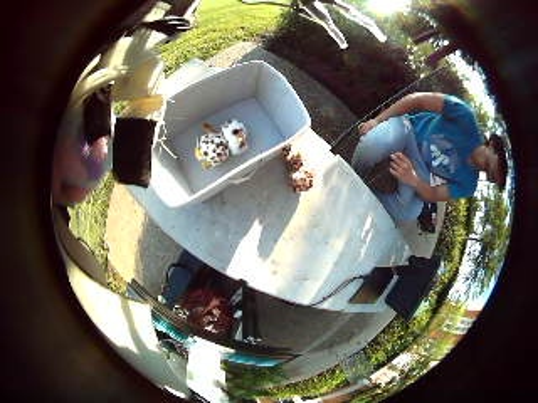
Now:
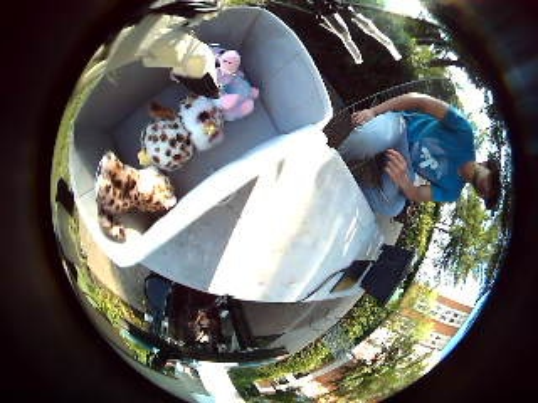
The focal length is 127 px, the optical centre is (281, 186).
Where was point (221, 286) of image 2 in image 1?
[238, 270]
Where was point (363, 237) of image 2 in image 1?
[383, 242]
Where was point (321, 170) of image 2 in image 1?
[327, 171]
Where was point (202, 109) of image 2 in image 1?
[235, 128]
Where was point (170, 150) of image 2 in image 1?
[215, 149]
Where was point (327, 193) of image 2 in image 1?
[334, 191]
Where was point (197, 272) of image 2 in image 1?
[220, 251]
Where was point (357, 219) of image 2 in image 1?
[371, 220]
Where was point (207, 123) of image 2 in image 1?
[238, 136]
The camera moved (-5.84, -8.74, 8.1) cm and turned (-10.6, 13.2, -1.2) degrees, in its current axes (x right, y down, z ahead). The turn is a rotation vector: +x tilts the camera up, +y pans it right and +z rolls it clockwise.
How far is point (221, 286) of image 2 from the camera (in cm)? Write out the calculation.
Match in image 1: (238, 270)
Lens distortion: too large to triangulate
Depth ≈ 28.8 cm
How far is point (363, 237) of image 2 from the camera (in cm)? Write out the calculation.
Match in image 1: (383, 242)
Lens distortion: too large to triangulate
Depth ≈ 61.0 cm
